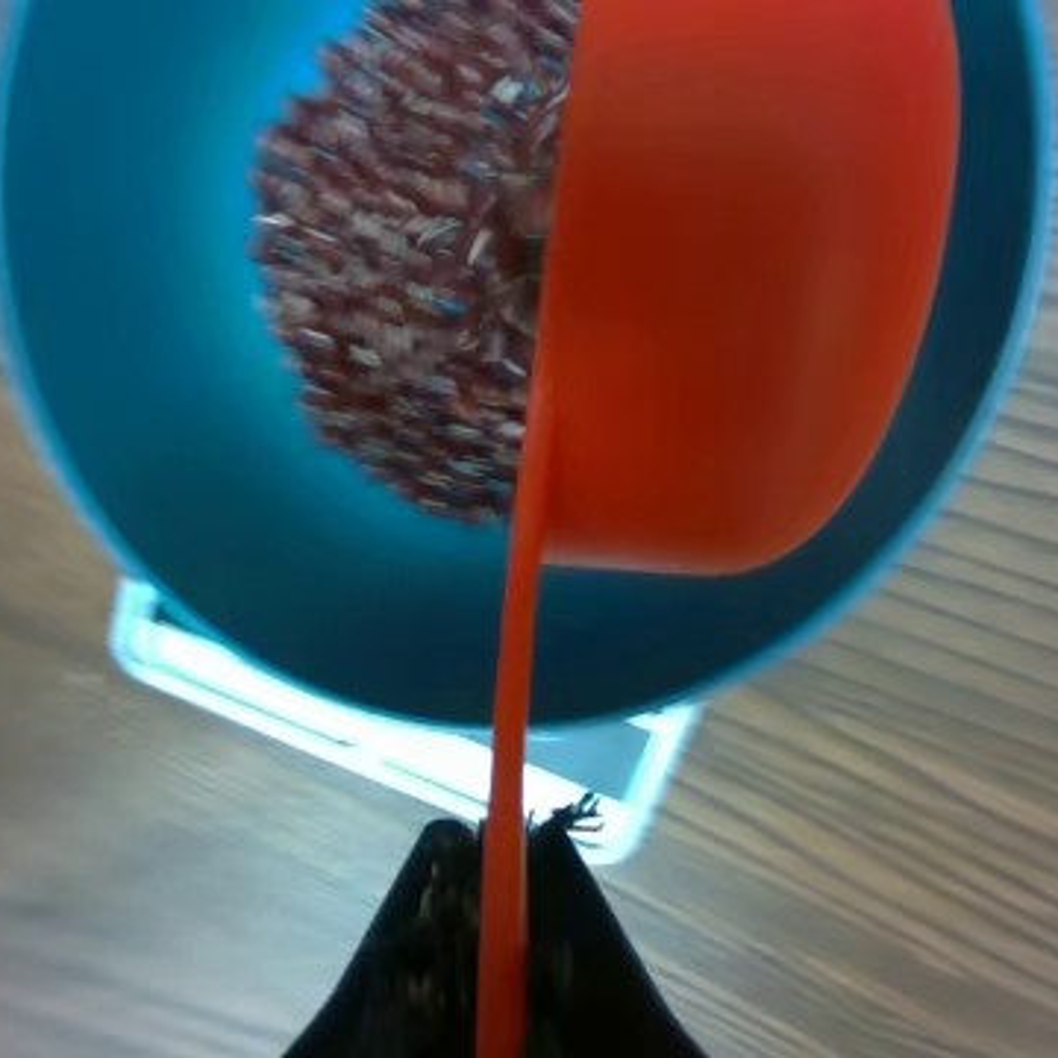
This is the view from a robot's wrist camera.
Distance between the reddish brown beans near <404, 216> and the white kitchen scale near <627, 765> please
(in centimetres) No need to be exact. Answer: 14 cm
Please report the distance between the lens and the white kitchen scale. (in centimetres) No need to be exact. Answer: 24 cm
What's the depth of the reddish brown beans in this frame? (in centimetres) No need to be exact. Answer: 20 cm
